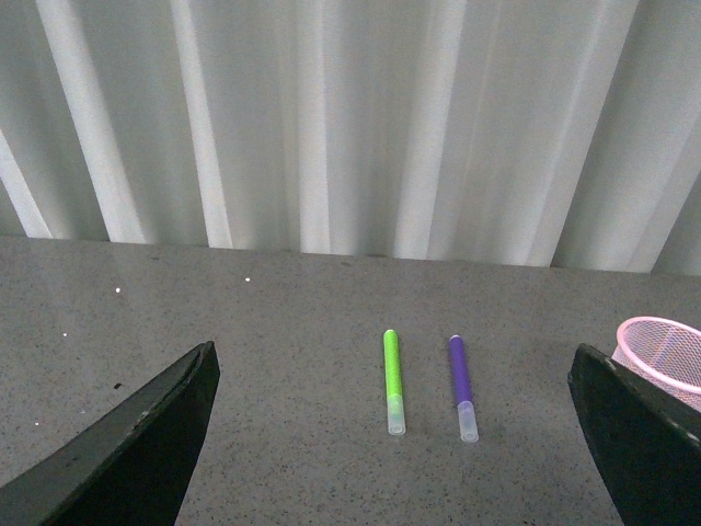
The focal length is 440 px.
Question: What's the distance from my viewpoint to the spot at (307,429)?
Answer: roughly 40.0 cm

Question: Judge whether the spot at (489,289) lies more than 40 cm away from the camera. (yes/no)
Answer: yes

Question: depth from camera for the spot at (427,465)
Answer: roughly 37.4 cm

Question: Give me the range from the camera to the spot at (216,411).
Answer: roughly 41.3 cm

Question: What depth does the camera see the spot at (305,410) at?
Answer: roughly 41.9 cm

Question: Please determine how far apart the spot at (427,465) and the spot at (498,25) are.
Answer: roughly 49.8 cm

